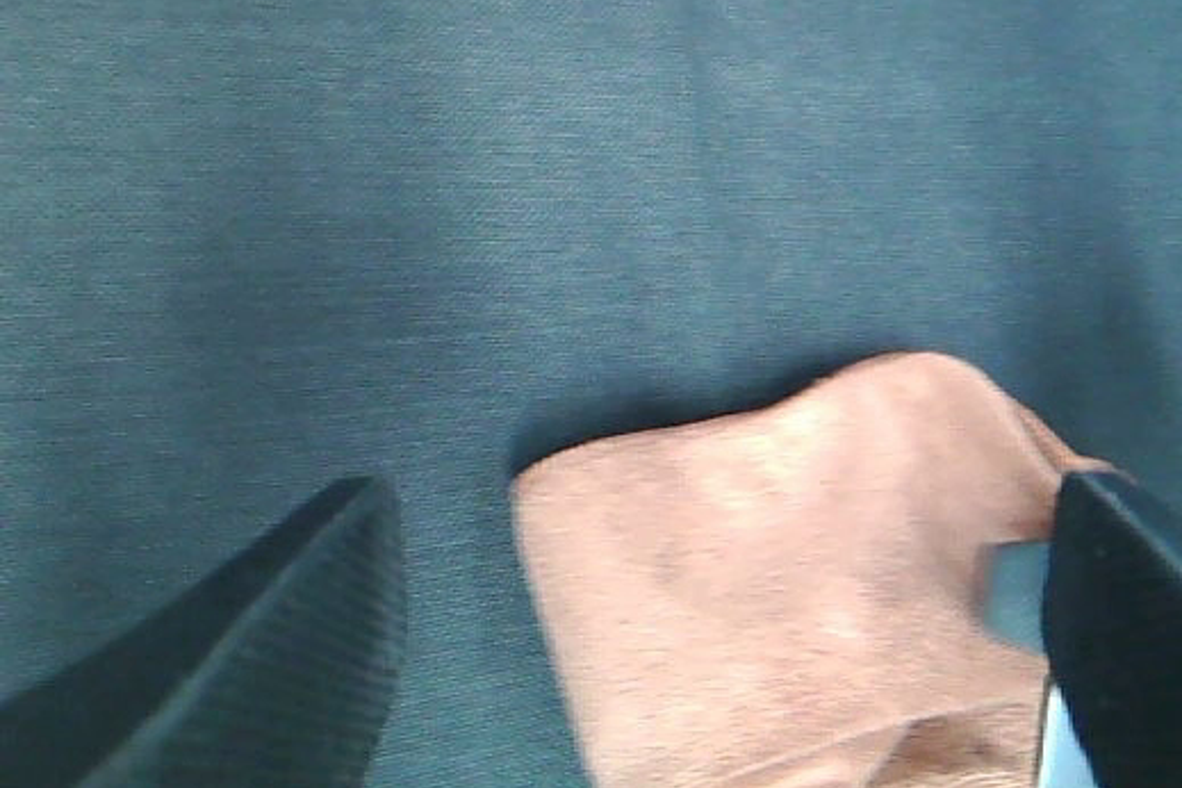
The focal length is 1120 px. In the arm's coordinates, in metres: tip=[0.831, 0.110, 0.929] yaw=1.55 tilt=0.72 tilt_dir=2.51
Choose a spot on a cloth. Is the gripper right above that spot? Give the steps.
Cloth: at (757, 581)
Spot straight below the gripper: (373, 519)
Error right in the image ~ 0.107 m
Error up in the image ~ -0.018 m
Image right, in the arm's axes = (cos(yaw), sin(yaw)) = (cos(1.55), sin(1.55)) = (0.021, 1.000)
Image up, in the arm's axes = (-sin(yaw), cos(yaw)) = (-1.000, 0.021)
Move = error right * image right + error up * image up = 0.107 * (0.021, 1.000) + (-0.018) * (-1.000, 0.021) = (0.020, 0.107) m
Goal = tip + move = (0.831, 0.110) + (0.020, 0.107) = (0.851, 0.217) m
Length of the move = sqrt(0.020**2 + 0.107**2) = 0.109 m
Lined up (within 0.02 m)? 0.109 >= 0.02, so no
